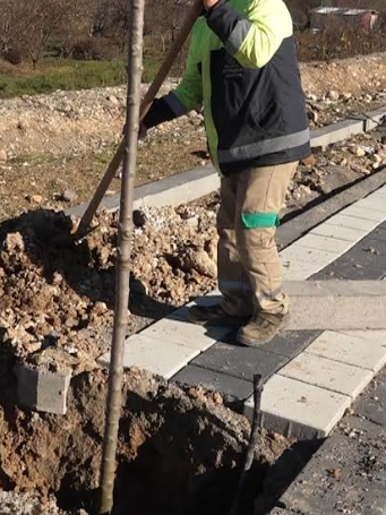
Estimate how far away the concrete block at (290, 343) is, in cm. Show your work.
Endpoints: (251, 348), (320, 331)
Actual size: about 34.2 cm
Size in pixels = sqrt((320 - 251)^2 + (348 - 331)^2) = 71 px
Focal length: about 800 px
Distance = focal length * actual size / size in pixels = 800 * 34.2 / 71 = 385.4 cm
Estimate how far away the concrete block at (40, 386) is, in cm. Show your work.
Endpoints: (16, 389), (69, 389)
Actual size: about 22.1 cm
Size in pixels = 69 - 16 = 53 px
Distance = focal length * actual size / size in pixels = 800 * 22.1 / 53 = 333.6 cm
